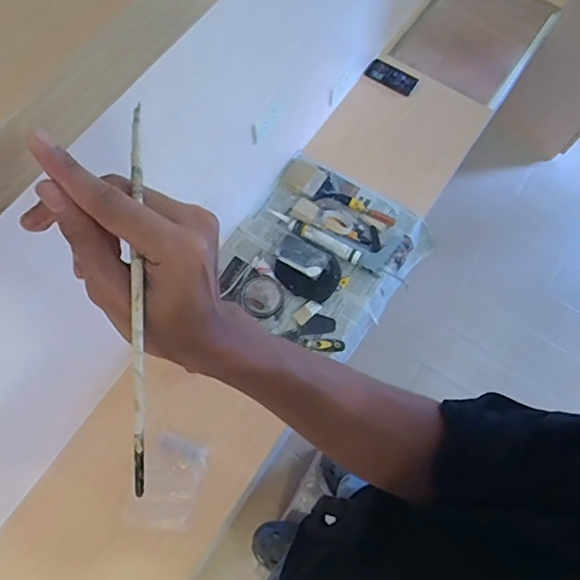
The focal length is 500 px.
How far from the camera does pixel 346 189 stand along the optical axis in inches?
54.24

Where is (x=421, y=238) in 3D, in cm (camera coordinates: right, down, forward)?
(36.4, -14.3, 136.1)

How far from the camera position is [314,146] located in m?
1.810

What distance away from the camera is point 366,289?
4.282 ft

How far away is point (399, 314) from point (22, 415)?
137.9cm

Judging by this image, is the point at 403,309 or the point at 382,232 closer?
the point at 382,232

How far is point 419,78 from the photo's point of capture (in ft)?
4.952

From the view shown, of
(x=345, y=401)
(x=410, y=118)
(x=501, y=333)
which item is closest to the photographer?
(x=345, y=401)

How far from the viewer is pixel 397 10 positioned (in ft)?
4.573

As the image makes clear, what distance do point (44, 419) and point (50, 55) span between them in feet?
3.839

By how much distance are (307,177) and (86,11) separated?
116.3 centimetres

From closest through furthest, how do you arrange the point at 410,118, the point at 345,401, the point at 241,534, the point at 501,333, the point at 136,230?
the point at 136,230 < the point at 345,401 < the point at 410,118 < the point at 241,534 < the point at 501,333

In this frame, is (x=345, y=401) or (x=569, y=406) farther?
(x=569, y=406)

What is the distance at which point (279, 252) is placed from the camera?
4.311 ft

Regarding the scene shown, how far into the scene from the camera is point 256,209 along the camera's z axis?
52.38 inches

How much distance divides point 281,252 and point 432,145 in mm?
727

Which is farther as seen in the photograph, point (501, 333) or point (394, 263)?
point (501, 333)

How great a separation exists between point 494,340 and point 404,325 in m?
0.372

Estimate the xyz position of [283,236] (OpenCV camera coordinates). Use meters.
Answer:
(-0.016, -0.144, 1.331)

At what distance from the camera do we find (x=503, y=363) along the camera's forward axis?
2.006 metres

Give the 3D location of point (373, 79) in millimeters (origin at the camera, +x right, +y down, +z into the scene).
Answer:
(259, -656, 1511)

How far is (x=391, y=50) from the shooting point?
1.539 metres

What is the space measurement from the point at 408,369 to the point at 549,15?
135.6cm
